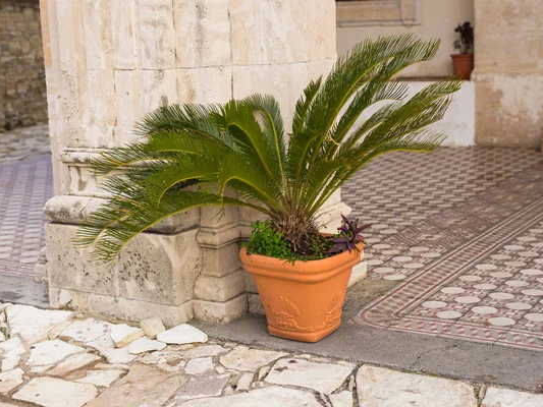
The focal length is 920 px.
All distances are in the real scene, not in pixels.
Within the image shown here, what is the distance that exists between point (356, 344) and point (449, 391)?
70 centimetres

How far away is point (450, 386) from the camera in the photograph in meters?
4.10

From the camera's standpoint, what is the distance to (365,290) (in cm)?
559

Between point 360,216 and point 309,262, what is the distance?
3203 mm

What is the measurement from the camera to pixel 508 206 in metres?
7.85

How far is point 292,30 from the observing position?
5215mm

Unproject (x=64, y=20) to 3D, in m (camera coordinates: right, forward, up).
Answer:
(-1.16, 5.15, 1.02)

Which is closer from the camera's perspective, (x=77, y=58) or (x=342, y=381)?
(x=342, y=381)

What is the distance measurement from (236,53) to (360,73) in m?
0.73

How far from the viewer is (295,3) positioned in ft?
17.1

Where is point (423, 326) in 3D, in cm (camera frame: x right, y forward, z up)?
(81, 490, -65)

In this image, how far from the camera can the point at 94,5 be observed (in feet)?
16.4

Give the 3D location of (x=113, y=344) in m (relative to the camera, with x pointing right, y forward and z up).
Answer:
(-0.83, 4.87, -0.75)

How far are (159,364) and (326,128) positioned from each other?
4.76 feet

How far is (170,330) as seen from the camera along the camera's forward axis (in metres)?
4.95

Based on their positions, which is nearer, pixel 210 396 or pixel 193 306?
pixel 210 396

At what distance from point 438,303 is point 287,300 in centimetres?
104

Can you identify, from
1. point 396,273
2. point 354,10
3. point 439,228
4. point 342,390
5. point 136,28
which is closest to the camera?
point 342,390

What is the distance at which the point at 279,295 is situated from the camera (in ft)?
15.5

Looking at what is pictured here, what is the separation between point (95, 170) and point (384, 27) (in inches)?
308

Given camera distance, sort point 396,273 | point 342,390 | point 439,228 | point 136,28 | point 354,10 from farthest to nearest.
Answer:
point 354,10
point 439,228
point 396,273
point 136,28
point 342,390

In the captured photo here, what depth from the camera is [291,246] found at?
4.71 metres

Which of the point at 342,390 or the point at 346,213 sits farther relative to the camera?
the point at 346,213
